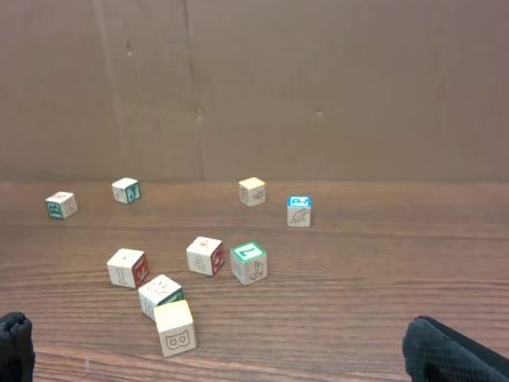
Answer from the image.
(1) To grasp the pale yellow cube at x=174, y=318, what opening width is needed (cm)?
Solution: 2.9 cm.
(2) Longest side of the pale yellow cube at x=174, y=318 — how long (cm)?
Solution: 4.1 cm.
